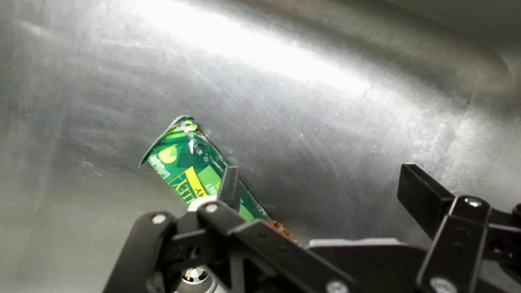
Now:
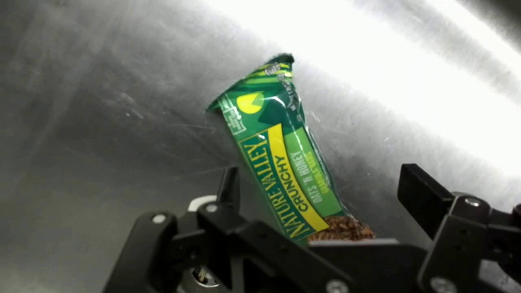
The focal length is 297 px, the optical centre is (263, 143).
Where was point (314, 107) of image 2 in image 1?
[225, 142]
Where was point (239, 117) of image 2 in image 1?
[163, 166]
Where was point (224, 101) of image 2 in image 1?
[151, 156]
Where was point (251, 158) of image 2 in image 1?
[179, 193]
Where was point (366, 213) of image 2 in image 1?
[286, 212]
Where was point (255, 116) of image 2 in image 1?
[173, 164]
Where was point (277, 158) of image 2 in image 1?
[197, 190]
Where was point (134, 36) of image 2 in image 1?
[82, 120]
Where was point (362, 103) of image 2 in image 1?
[260, 132]
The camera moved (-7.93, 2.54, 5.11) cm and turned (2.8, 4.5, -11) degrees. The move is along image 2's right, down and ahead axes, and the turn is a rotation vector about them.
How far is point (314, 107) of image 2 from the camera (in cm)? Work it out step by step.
Match in image 1: (225, 142)
Lens distortion: small
With the camera's turn undone = (225, 142) rotated by (-2.8, -4.5, 11) degrees = (201, 147)
Parallax in x = 201 - 314 = -113 px
Pixels from centre = 201 - 263 = -62 px
Depth = (focal length * move right - pixels from centre * move ahead) / parallax = (297 * (-7.93) - (-62) * 5.11) / (-113) = (-2355.21 - (-316.82)) / (-113) = -2038.39 / (-113) = 18.0 cm
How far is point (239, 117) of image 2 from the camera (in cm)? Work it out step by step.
Match in image 1: (163, 166)
Lens distortion: small
With the camera's turn undone = (163, 166) rotated by (-2.8, -4.5, 11) degrees = (132, 159)
Parallax in x = 132 - 239 = -107 px
Pixels from centre = 132 - 263 = -131 px
Depth = (focal length * move right - pixels from centre * move ahead) / parallax = (297 * (-7.93) - (-131) * 5.11) / (-107) = (-2355.21 - (-669.41)) / (-107) = -1685.8 / (-107) = 15.8 cm
